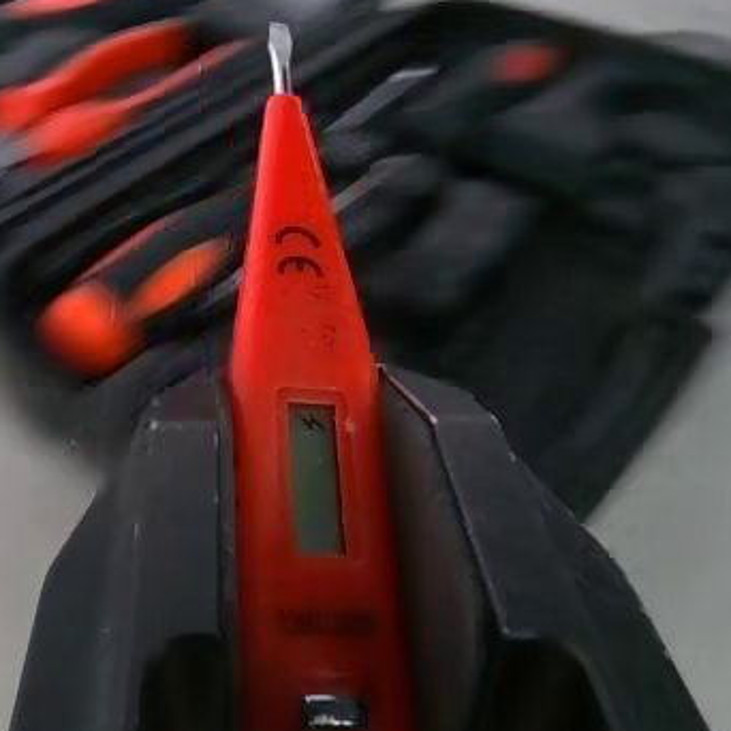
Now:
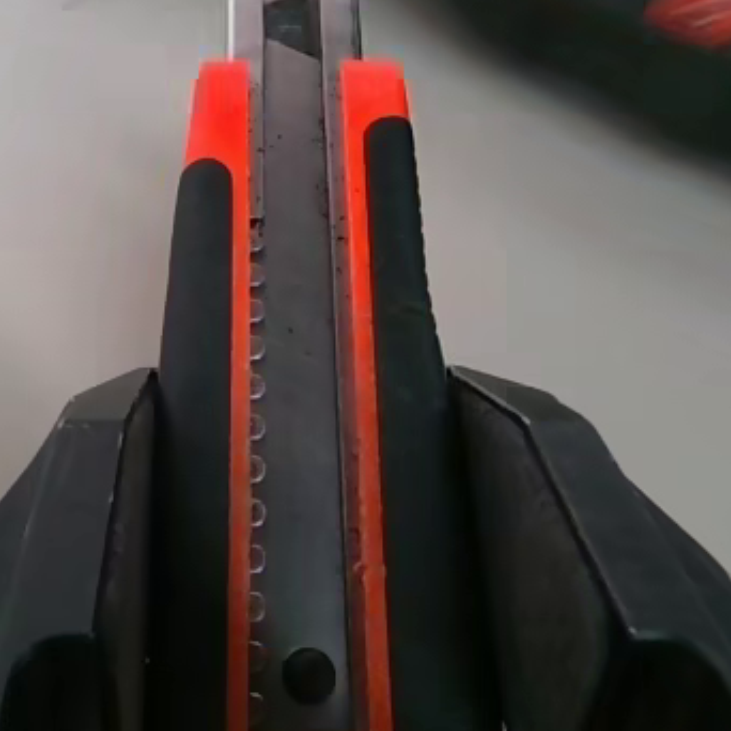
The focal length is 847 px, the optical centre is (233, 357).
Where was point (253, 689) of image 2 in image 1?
moved
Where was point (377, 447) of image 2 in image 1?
moved
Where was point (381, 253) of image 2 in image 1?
moved
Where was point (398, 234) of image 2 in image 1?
moved
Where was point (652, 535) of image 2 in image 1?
on the gripper
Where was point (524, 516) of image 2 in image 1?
on the gripper
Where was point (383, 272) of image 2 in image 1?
moved
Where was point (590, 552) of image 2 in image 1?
on the gripper
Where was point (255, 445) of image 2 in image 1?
moved
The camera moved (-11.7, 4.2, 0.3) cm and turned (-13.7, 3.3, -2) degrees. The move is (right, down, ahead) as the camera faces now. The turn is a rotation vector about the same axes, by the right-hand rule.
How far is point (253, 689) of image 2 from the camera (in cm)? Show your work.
Same point in image 1: it moved, so can't triangulate
Estimated depth ~ 7.6 cm
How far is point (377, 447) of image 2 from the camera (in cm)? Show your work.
Same point in image 1: it moved, so can't triangulate
Estimated depth ~ 8.4 cm
